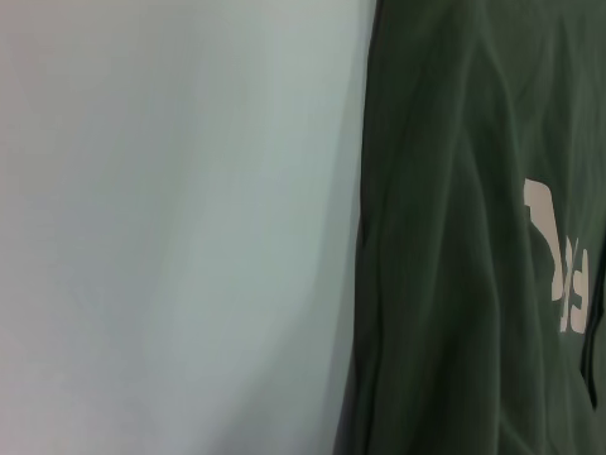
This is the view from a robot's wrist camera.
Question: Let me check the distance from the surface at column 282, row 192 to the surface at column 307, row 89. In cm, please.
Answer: Around 2.7 cm.

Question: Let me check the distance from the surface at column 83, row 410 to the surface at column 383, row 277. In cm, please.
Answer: Around 10.0 cm.

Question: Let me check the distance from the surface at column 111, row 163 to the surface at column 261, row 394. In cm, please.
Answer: Around 6.3 cm.

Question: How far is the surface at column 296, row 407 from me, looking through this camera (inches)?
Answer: Around 6.8 in.

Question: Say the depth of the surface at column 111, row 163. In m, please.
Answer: Around 0.127 m.

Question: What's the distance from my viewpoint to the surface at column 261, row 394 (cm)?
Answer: Around 16.3 cm.

